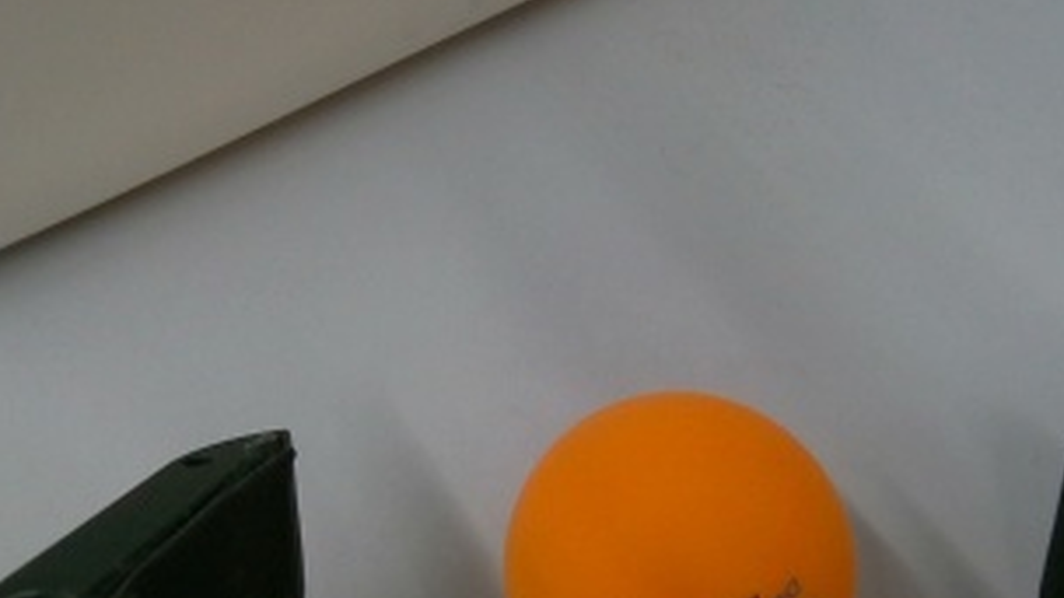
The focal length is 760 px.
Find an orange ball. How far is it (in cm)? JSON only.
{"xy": [680, 533], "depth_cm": 7.3}
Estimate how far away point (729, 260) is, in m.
0.133
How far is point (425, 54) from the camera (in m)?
0.159
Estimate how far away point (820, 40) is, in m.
0.158
